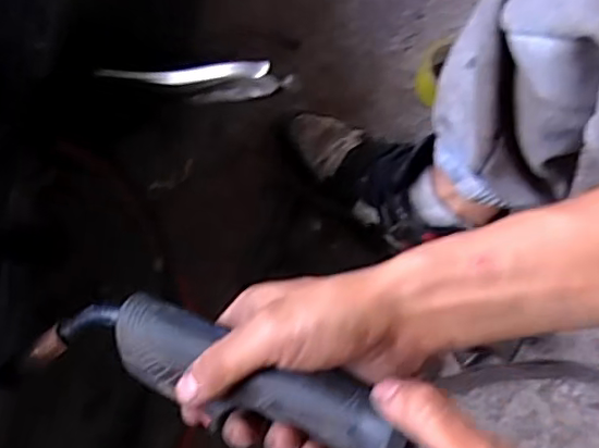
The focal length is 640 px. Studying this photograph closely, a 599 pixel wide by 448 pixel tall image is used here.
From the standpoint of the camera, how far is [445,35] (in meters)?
0.856

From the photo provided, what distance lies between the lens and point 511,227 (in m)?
0.315

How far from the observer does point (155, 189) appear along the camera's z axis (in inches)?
29.02

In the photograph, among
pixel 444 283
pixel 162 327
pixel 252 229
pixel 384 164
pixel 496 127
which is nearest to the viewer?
pixel 444 283

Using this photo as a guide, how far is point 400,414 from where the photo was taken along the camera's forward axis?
0.297 m

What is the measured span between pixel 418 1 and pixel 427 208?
1.269ft

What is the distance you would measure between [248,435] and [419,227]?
30.0cm

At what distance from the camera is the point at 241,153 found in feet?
2.530

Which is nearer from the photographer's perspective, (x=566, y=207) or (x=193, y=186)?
(x=566, y=207)

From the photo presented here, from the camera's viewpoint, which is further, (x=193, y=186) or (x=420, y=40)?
(x=420, y=40)

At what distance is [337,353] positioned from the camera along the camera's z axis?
12.08 inches

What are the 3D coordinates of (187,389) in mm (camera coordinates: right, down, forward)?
(-57, 84, 327)

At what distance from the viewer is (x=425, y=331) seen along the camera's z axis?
0.315m

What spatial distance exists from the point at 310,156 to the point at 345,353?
0.389m

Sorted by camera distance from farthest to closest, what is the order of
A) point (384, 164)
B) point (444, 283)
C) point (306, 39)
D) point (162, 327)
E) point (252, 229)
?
point (306, 39)
point (252, 229)
point (384, 164)
point (162, 327)
point (444, 283)

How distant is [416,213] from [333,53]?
0.310 meters

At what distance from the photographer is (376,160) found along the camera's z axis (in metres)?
0.659

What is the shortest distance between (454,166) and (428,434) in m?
0.316

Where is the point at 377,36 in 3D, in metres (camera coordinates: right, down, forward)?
(0.103, -0.250, 0.858)

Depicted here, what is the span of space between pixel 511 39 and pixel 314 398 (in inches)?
10.45

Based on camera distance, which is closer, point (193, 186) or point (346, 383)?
point (346, 383)

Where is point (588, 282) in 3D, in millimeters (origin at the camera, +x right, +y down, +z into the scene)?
(131, 26, 300)

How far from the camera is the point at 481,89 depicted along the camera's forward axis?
468 millimetres
